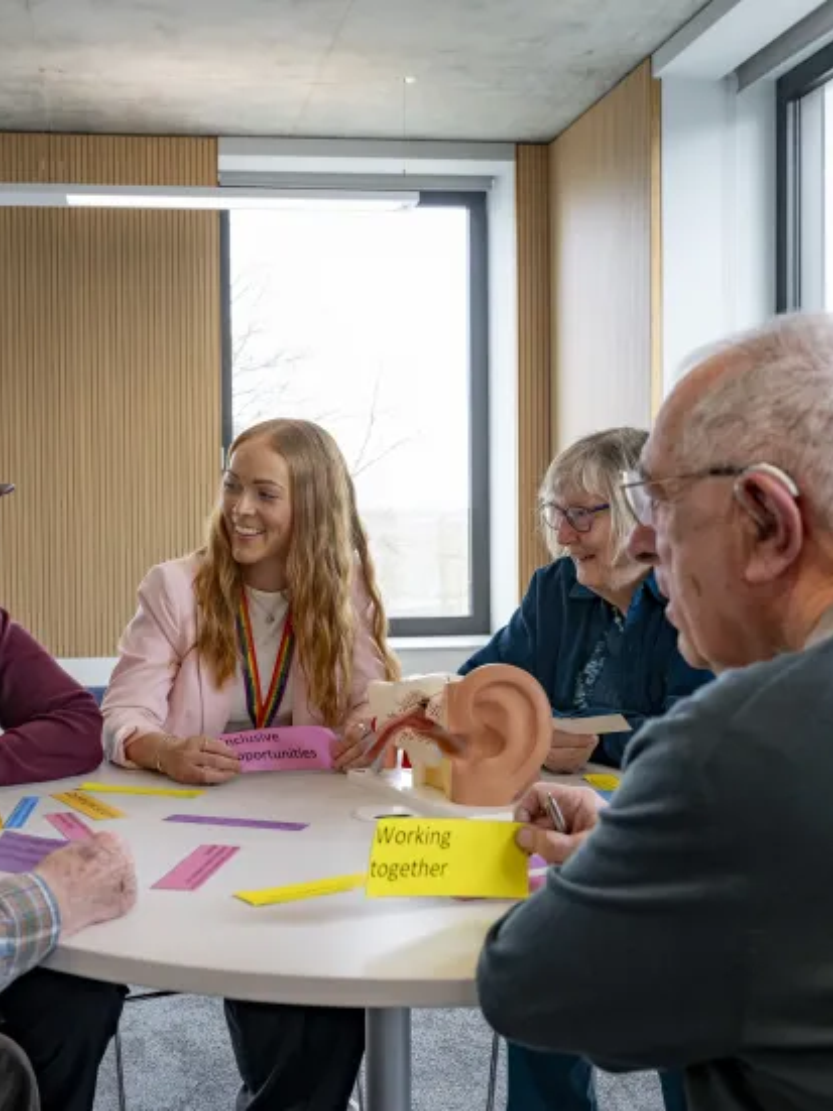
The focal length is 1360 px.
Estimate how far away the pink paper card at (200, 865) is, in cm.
172.9
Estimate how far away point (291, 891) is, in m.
1.61
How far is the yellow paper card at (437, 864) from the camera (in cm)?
154.3
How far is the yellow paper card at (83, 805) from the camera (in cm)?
213.9
